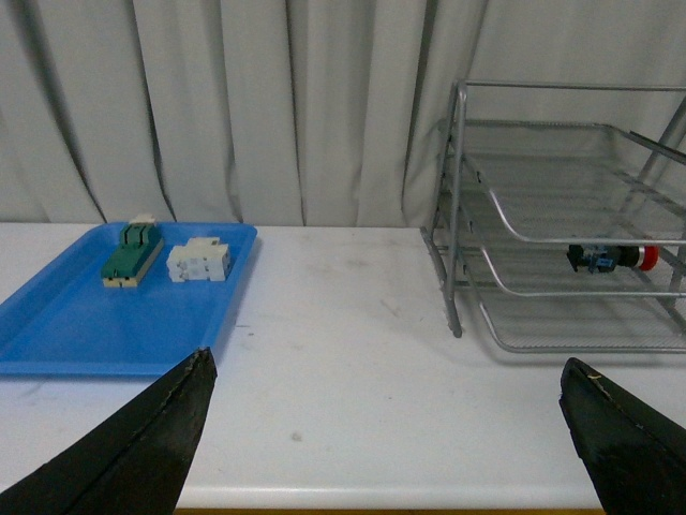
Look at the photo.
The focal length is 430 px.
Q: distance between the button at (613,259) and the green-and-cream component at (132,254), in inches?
25.2 inches

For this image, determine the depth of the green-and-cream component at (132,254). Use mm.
611 millimeters

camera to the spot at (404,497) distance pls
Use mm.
340 millimeters

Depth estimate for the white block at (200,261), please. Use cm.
59.1 centimeters

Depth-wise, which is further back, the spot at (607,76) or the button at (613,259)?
the spot at (607,76)

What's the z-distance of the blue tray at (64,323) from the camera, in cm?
52.3 centimeters

